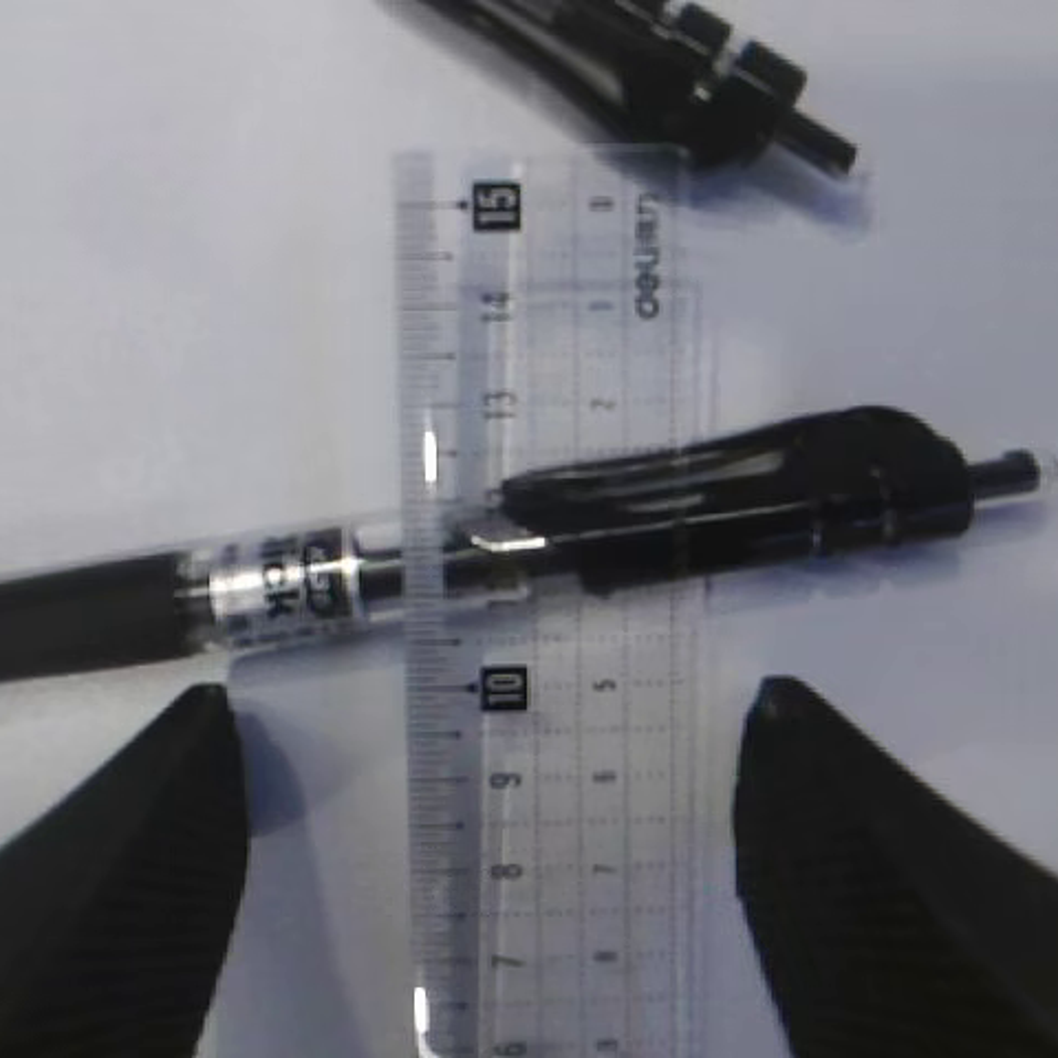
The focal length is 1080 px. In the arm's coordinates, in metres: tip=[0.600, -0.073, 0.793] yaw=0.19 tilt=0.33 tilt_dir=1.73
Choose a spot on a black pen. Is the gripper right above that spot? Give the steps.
Black pen: at (54, 620)
Where the gripper would land: (484, 705)
Gap right in the picture ≈ -0.046 m
Gap up in the picture ≈ 0.011 m
Picture right, in the arm's axes = (cos(yaw), sin(yaw)) = (cos(0.19), sin(0.19)) = (0.982, 0.189)
Picture up, in the arm's axes = (-sin(yaw), cos(yaw)) = (-0.189, 0.982)
Move = gap right × picture right + gap up × picture up = -0.046 × (0.982, 0.189) + 0.011 × (-0.189, 0.982) = (-0.047, 0.002) m
New position = tip + move = (0.600, -0.073) + (-0.047, 0.002) = (0.553, -0.071) m
Distance to move = √((-0.047)² + 0.002²) = 0.047 m
Lined up (within 0.02 m)? 0.047 ≥ 0.02, so no
